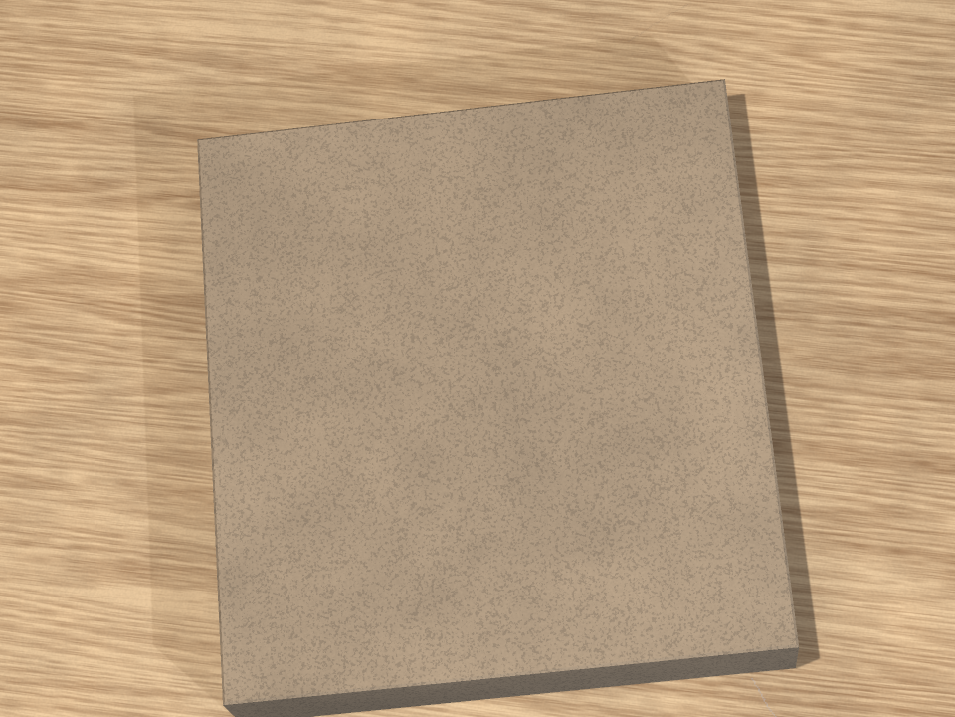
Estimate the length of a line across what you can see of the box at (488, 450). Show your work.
Real size ≈ 19.1 cm
Edges: (454, 111), (513, 696)
Size in the image = √((513 - 454)² + (696 - 111)²) = 588 px
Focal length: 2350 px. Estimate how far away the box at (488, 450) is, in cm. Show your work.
Distance from the camera = focal length × real size / size in the image = 2350 × 19.1 / 588 = 76.3 cm
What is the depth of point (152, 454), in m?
0.78
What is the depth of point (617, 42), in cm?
80.9
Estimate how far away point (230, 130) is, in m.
0.81
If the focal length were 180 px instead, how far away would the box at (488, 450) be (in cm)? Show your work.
Distance from the camera = focal length × real size / size in the image = 180 × 19.1 / 588 = 5.8 cm
